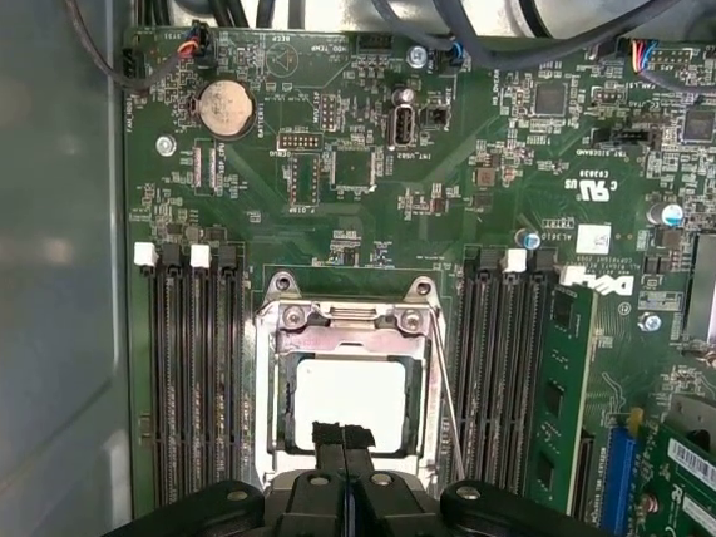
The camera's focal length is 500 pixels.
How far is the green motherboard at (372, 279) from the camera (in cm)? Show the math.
Physical span ≈ 22.6 cm
Edges: (129, 270), (688, 291)
Span in the image = √((688 - 129)² + (291 - 270)²) = 559 px
Depth = focal length × physical span / span in the image = 500 × 22.6 / 559 = 20.2 cm
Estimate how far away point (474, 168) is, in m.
0.19
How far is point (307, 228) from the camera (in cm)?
19.7
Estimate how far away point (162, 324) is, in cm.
19.9
